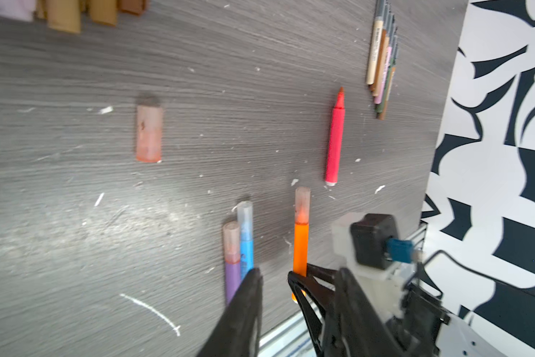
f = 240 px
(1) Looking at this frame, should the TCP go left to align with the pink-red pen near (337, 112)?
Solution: no
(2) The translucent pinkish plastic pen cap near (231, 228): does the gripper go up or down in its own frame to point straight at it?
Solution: down
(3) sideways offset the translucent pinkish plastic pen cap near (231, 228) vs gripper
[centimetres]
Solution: left: 6.0 centimetres
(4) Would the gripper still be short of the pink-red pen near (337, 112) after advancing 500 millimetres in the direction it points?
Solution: no
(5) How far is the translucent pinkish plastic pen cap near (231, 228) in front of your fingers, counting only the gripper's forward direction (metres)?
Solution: roughly 0.113 metres
